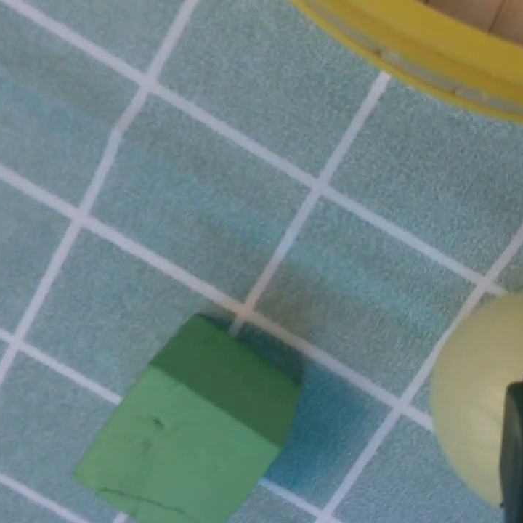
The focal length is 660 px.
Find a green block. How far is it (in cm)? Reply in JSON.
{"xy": [190, 440], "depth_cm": 14.4}
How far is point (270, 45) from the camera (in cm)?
15.8
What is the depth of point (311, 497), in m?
0.183
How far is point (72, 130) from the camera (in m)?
0.165
